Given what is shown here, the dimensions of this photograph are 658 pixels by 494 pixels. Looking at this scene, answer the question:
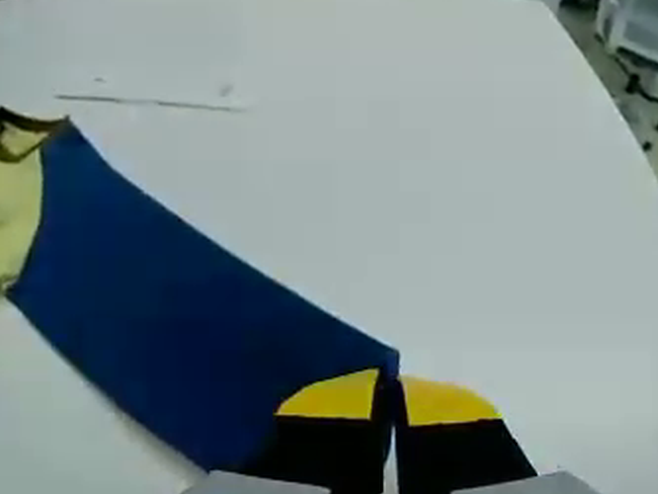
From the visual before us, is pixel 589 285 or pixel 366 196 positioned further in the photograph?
pixel 366 196

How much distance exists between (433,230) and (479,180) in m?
0.076

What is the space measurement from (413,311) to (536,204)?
154 mm

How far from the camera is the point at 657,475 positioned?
169mm

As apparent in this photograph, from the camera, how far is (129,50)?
0.535 meters

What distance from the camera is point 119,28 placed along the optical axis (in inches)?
23.61

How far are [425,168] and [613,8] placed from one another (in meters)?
1.789

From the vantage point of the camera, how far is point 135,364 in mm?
233

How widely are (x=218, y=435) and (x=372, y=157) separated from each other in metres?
0.261

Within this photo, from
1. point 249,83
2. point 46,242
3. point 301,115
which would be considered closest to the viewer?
point 46,242

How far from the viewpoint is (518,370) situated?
0.758 feet

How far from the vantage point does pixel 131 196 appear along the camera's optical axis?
322mm

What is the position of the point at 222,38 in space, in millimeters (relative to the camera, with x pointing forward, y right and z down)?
(540, -164, -294)

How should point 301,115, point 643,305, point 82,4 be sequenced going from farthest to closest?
1. point 82,4
2. point 301,115
3. point 643,305

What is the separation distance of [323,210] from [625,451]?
0.274 m

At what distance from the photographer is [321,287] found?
27.6cm

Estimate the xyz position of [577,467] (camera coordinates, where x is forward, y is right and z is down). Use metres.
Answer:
(0.186, 0.134, 0.133)

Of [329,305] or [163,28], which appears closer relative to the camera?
[329,305]

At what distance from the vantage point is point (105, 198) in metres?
0.322

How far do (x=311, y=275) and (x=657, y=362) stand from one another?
0.830 feet

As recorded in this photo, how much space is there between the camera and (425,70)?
18.72 inches

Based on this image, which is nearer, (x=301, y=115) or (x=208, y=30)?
(x=301, y=115)

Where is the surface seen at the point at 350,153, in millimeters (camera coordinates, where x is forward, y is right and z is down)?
(366, 19, -83)
